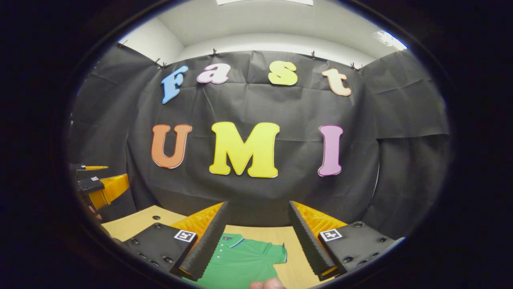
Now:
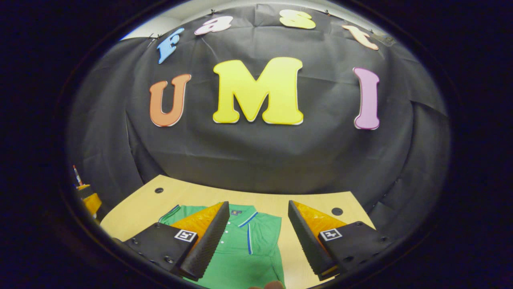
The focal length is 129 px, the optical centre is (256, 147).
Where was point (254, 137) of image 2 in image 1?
[241, 185]
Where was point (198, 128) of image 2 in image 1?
[196, 174]
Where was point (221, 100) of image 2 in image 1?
[217, 156]
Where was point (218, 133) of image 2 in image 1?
[213, 181]
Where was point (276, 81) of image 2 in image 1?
[259, 145]
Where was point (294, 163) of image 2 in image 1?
[271, 204]
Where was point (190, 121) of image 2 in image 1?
[189, 167]
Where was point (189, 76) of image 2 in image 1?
[190, 128]
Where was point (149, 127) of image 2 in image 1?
[149, 163]
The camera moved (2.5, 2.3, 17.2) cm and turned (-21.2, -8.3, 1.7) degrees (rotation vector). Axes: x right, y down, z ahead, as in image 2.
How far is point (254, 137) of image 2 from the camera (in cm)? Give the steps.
Match in image 1: (241, 185)
Lens distortion: too large to triangulate
Estimated depth ≈ 49.0 cm
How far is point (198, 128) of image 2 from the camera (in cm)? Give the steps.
Match in image 1: (196, 174)
Lens distortion: too large to triangulate
Estimated depth ≈ 51.4 cm
